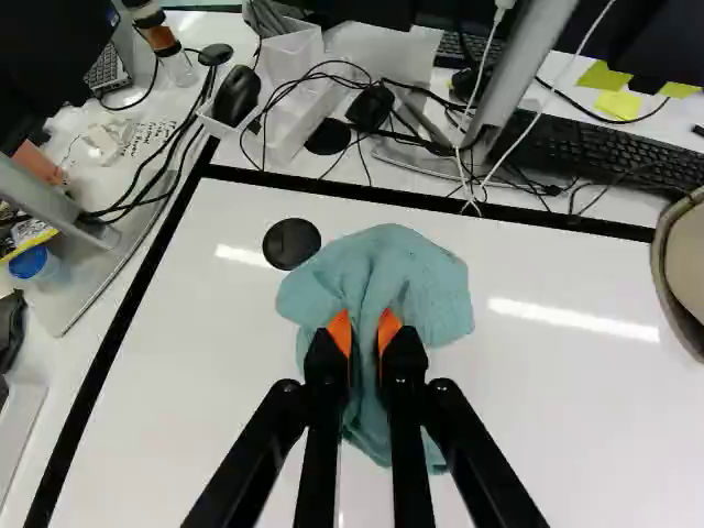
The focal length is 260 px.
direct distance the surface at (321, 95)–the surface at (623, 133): 53 cm
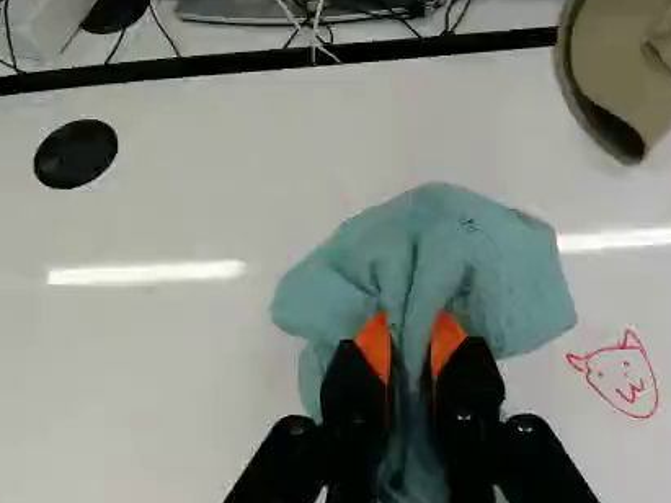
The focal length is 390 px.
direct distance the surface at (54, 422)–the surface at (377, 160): 37 cm
